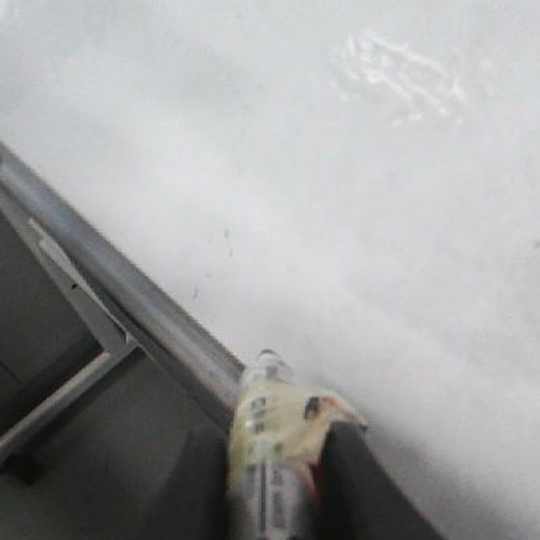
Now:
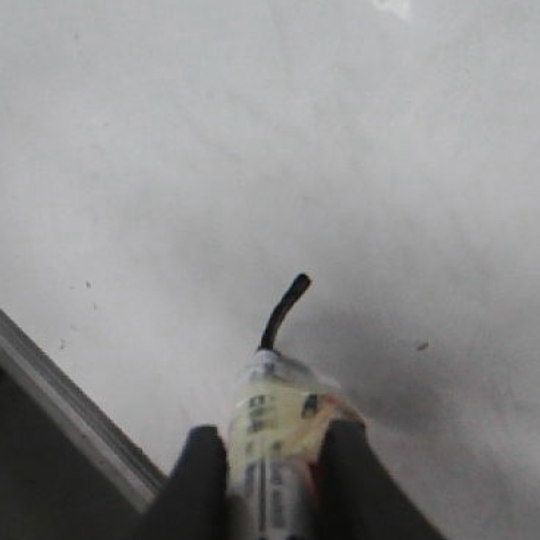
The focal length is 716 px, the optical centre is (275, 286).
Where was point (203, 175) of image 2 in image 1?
[343, 119]
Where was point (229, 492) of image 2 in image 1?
on the gripper
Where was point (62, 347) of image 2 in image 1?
[195, 295]
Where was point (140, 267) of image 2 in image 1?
[277, 210]
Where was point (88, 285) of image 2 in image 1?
[227, 234]
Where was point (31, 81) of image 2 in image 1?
[192, 60]
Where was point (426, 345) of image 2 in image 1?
out of view
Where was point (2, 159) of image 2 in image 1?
[156, 131]
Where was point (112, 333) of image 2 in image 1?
[245, 275]
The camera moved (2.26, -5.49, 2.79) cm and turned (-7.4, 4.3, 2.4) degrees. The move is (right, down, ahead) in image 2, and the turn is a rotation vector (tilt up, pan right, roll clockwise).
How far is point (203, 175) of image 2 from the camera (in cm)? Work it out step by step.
Same point in image 1: (343, 119)
Lens distortion: small
Corrected for the turn = (343, 119) rotated by (7.4, -4.3, -2.4) degrees = (281, 17)
Shift in y = 17 - 175 = -158 px
Pixels from centre = 17 - 286 = -269 px
Depth = (focal length * move down - pixels from centre * move ahead) / shift = (716 * (-5.49) - (-269) * 2.79) / (-158) = (-3930.84 - (-750.51)) / (-158) = -3180.33 / (-158) = 20.1 cm
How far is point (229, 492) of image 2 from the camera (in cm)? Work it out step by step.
Same point in image 1: it moves with the camera, so can't triangulate
Depth by eye ~ 9.8 cm
